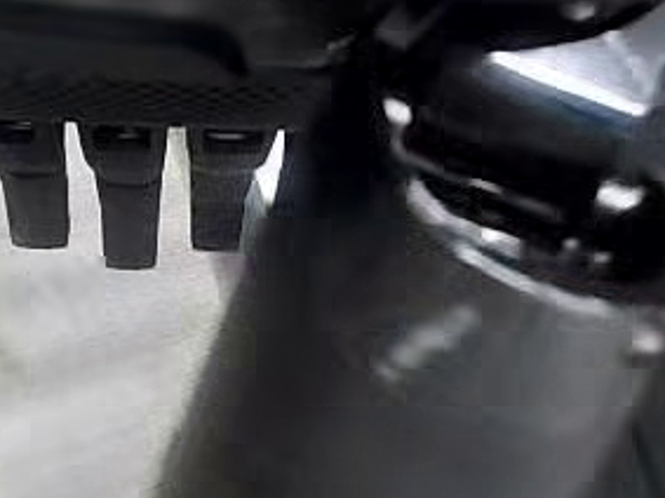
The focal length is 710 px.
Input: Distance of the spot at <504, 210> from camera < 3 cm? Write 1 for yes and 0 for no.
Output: 0
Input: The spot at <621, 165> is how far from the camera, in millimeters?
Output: 74 mm.
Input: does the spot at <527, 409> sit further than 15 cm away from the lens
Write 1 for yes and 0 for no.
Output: 0
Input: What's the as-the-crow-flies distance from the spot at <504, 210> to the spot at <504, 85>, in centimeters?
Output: 1.2 cm.
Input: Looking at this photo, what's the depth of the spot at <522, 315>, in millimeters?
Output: 69 mm.
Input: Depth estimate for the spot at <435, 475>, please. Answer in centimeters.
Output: 7.9 cm.
